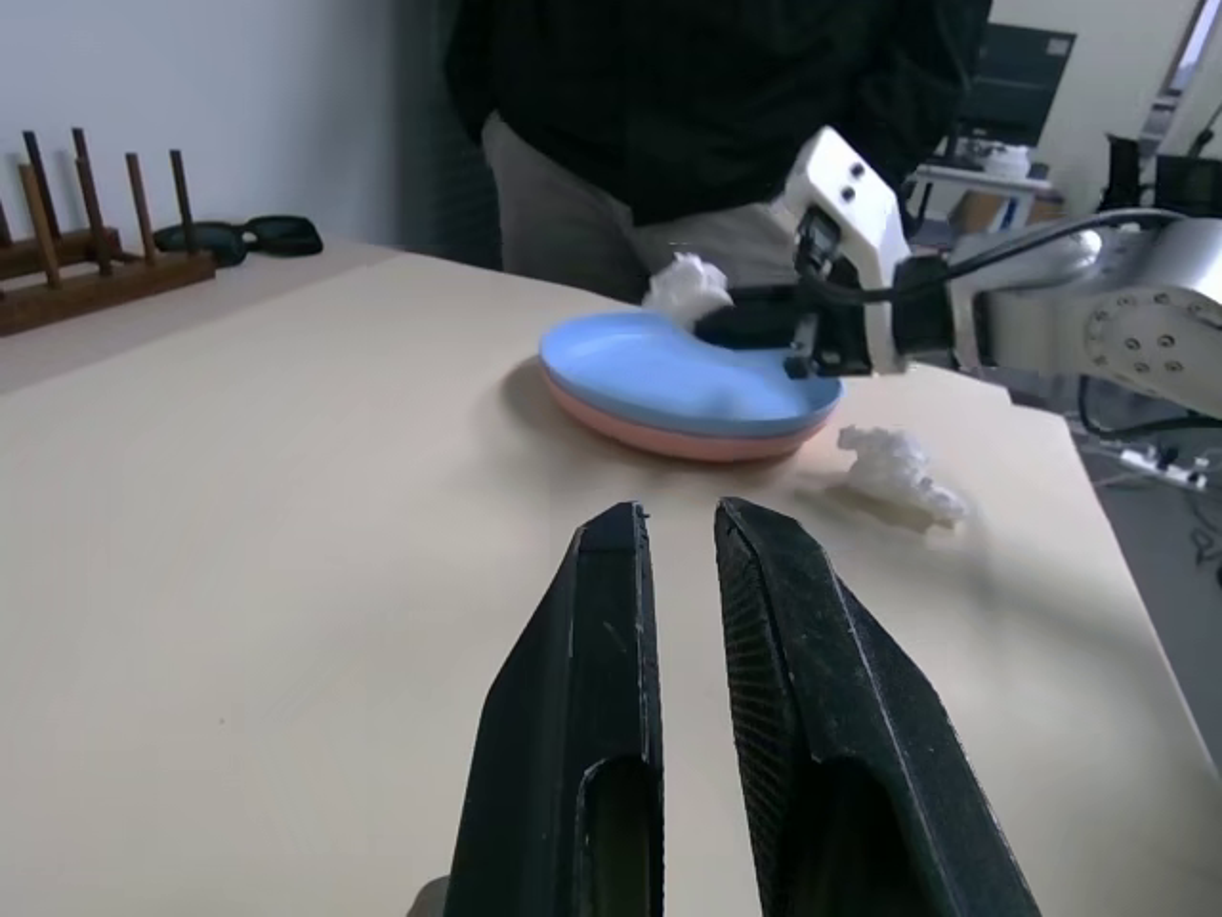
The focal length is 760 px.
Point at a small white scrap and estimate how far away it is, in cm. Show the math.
Location: (888, 469)
Edge pixels: (892, 500), (915, 441)
Size in the image = √((915 − 892)² + (500 − 441)²) = 63 px
Physical size ≈ 3.6 cm
Distance = focal length × physical size / size in the image = 760 × 3.6 / 63 = 43.4 cm
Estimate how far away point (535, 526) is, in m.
0.359
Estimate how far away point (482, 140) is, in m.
0.874
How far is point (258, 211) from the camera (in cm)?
83.8
